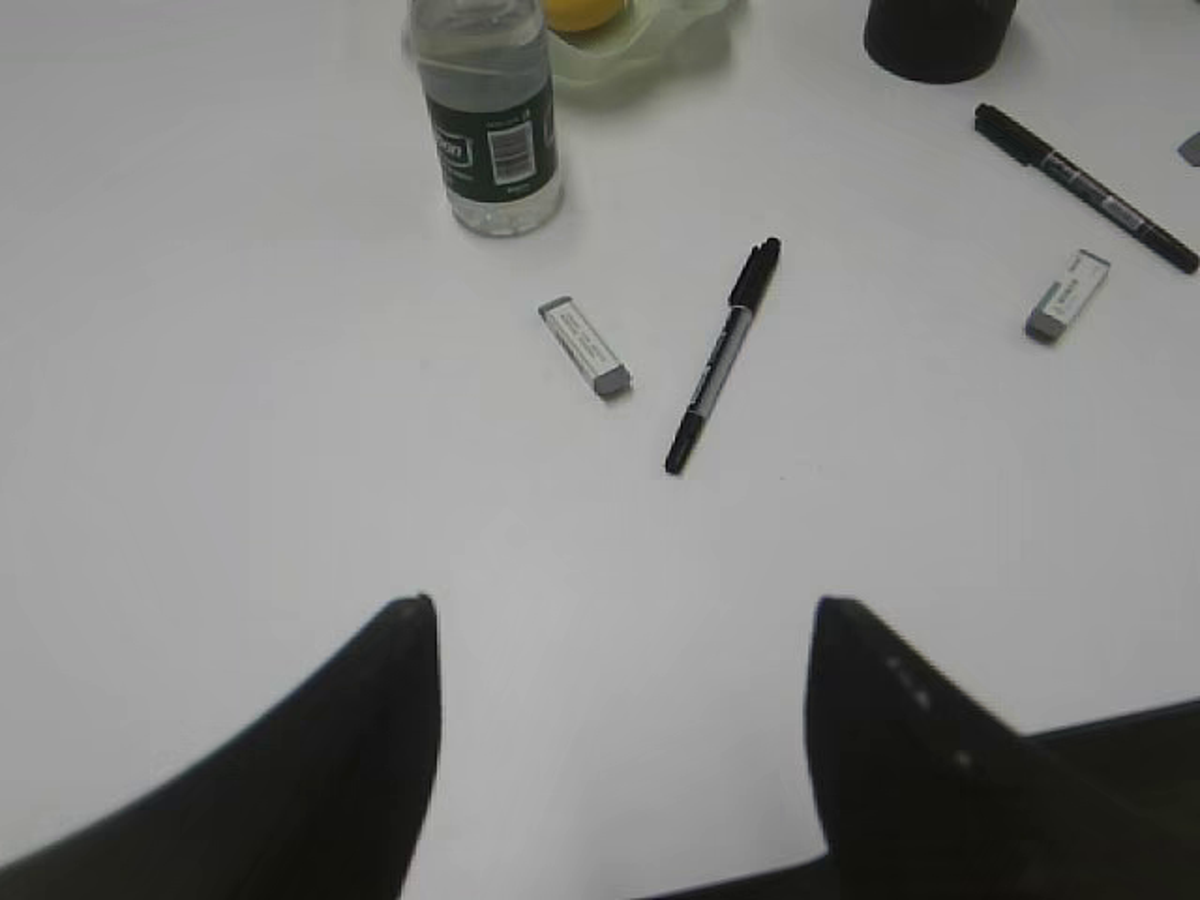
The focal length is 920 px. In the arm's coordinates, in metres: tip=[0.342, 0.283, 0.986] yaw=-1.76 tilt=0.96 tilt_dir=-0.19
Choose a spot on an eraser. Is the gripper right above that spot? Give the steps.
Eraser: at (584, 345)
Spot straight below the gripper: (609, 890)
Offset right in the image ≈ -0.013 m
Offset up in the image ≈ 0.217 m
Image right, in the arm's axes = (cos(yaw), sin(yaw)) = (cos(-1.76), sin(-1.76)) = (-0.188, -0.982)
Image up, in the arm's axes = (-sin(yaw), cos(yaw)) = (0.982, -0.188)
Move = offset right × image right + offset up × image up = -0.013 × (-0.188, -0.982) + 0.217 × (0.982, -0.188) = (0.216, -0.028) m
Goal = tip + move = (0.342, 0.283) + (0.216, -0.028) = (0.558, 0.255) m
Distance to move = √(0.216² + (-0.028)²) = 0.218 m
Lined up (within 0.02 m)? 0.218 ≥ 0.02, so no
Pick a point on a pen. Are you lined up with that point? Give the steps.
Pen: at (726, 353)
Spot straight below the gripper: (609, 890)
Offset right in the image ≈ 0.052 m
Offset up in the image ≈ 0.215 m
Image right, in the arm's axes = (cos(yaw), sin(yaw)) = (cos(-1.76), sin(-1.76)) = (-0.188, -0.982)
Image up, in the arm's axes = (-sin(yaw), cos(yaw)) = (0.982, -0.188)
Move = offset right × image right + offset up × image up = 0.052 × (-0.188, -0.982) + 0.215 × (0.982, -0.188) = (0.201, -0.091) m
Goal = tip + move = (0.342, 0.283) + (0.201, -0.091) = (0.543, 0.192) m
Distance to move = √(0.201² + (-0.091)²) = 0.221 m
Lined up (within 0.02 m)? 0.221 ≥ 0.02, so no
